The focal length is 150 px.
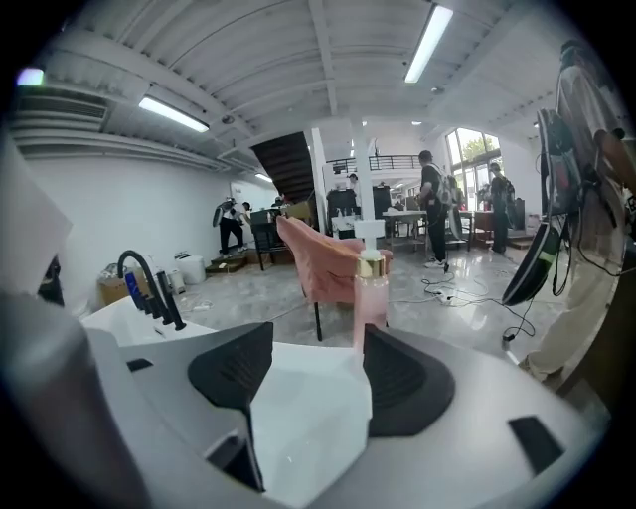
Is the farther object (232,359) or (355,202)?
(355,202)

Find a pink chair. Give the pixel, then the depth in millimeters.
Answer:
(319, 260), 856 millimeters

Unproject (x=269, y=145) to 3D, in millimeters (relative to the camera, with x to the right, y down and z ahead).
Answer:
(-1154, -2540, 3054)

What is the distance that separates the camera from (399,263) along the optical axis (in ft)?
7.312

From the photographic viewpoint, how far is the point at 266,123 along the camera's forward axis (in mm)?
2453

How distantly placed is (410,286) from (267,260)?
8.933 ft

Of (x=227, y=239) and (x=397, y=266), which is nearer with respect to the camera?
(x=397, y=266)

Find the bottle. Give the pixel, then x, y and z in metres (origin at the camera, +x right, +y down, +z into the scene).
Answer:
(371,290), at (0.066, 0.048, 0.178)

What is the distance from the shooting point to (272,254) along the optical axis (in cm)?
317.0

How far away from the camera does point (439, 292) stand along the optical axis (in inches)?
49.23

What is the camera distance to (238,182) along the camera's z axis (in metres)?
4.518

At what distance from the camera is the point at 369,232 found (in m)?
0.174

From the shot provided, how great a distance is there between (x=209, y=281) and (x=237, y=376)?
3.221 m

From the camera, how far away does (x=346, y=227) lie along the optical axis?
2.296 m

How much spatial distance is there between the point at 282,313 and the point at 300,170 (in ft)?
11.968

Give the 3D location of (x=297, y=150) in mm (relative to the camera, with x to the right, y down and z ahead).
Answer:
(-507, -2499, 3271)

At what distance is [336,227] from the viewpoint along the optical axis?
2.370 meters

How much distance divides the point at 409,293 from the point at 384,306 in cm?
154.2

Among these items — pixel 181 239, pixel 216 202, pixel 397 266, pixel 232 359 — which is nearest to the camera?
pixel 232 359
